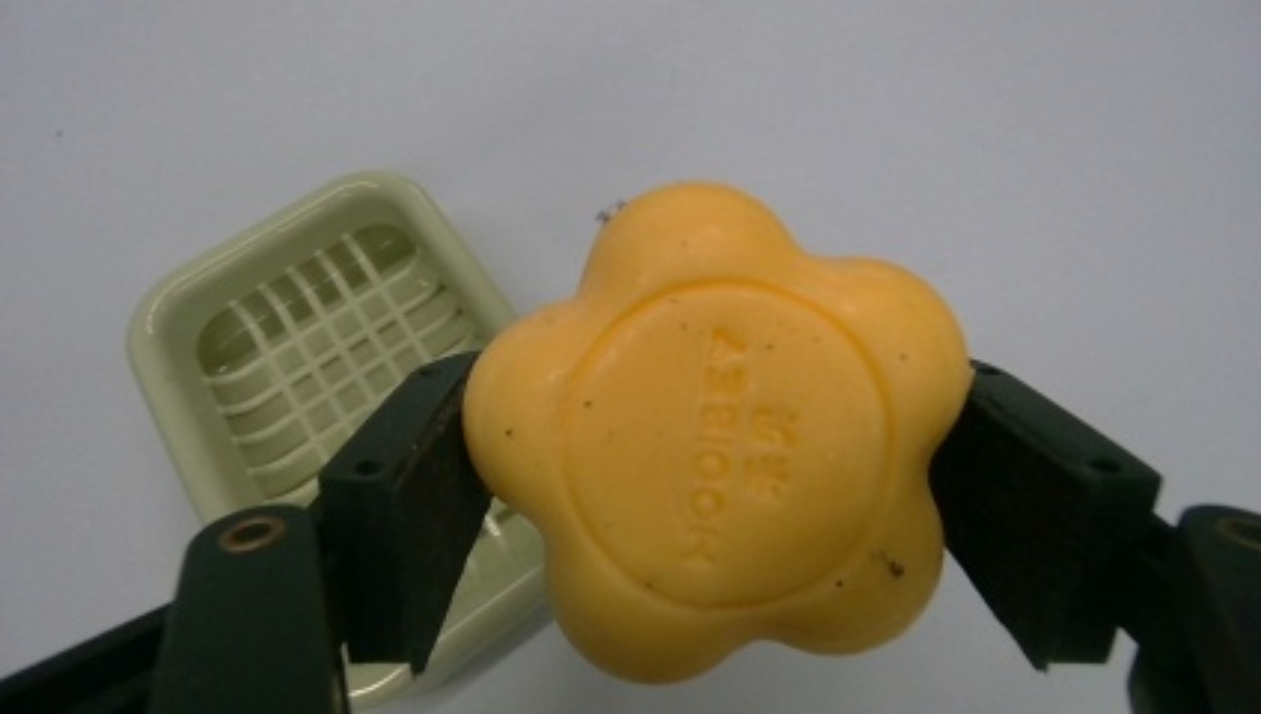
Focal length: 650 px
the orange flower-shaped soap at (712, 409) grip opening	2.2 inches
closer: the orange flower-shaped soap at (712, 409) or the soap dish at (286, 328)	the orange flower-shaped soap
